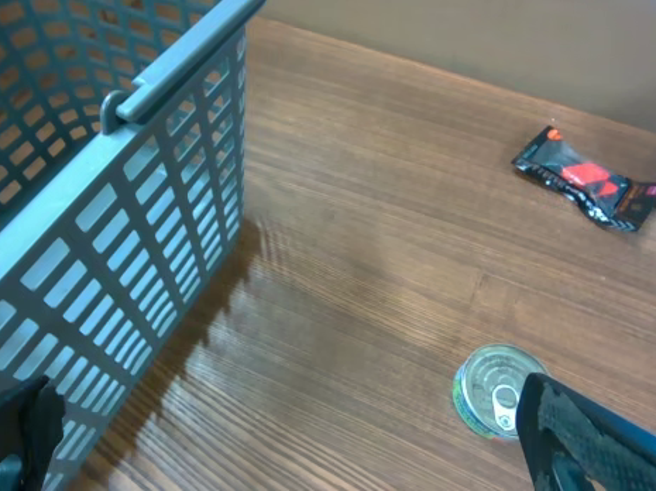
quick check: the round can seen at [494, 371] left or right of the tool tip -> Right.
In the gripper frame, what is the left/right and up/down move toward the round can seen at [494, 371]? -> 0.169 m right, 0.193 m down.
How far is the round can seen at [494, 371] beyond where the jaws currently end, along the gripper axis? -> Around 0.219 m.
